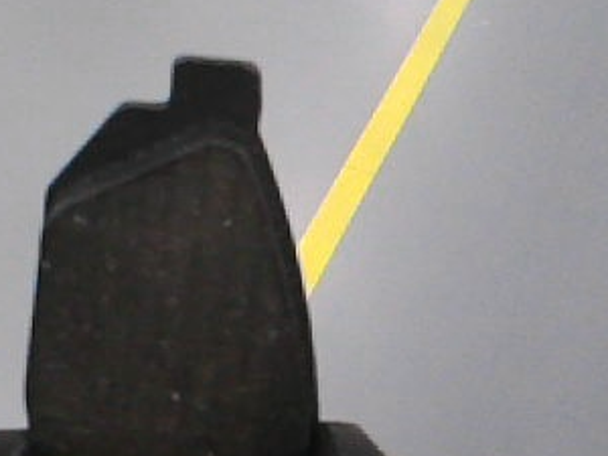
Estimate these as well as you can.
Prompt: Need the farther of the point at (x=509, y=432) and the point at (x=221, y=153) from the camera. Format: JSON
Response: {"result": "point at (x=509, y=432)"}

Prompt: How much distance lies between the point at (x=286, y=169) and the point at (x=130, y=13), point to point in feet? Format: JSON
Response: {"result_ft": 1.9}

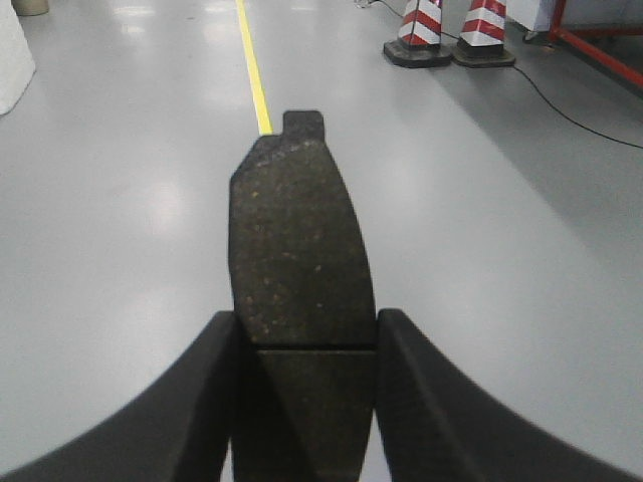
Prompt: Need the farther of the point at (x=285, y=44) and the point at (x=357, y=118) from the camera. Format: JSON
Response: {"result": "point at (x=285, y=44)"}

Prompt: How much distance lies between the point at (x=152, y=354) and the point at (x=166, y=338), point to point in feet? Format: JSON
Response: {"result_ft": 0.2}

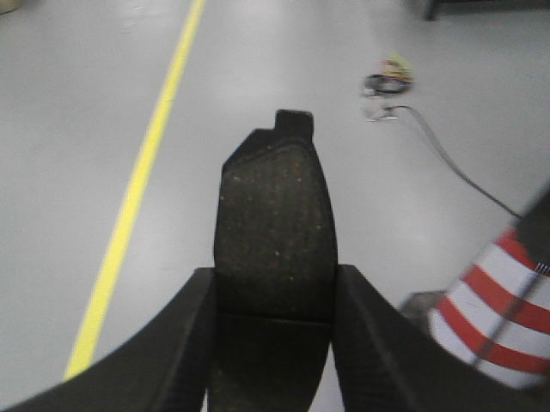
Prompt: Need the farther of the point at (x=54, y=184) and the point at (x=81, y=304) from the camera. Format: JSON
Response: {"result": "point at (x=54, y=184)"}

Prompt: How much distance lies between the point at (x=200, y=45) and the point at (x=81, y=304), point to point in feet? Format: JSON
Response: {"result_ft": 5.3}

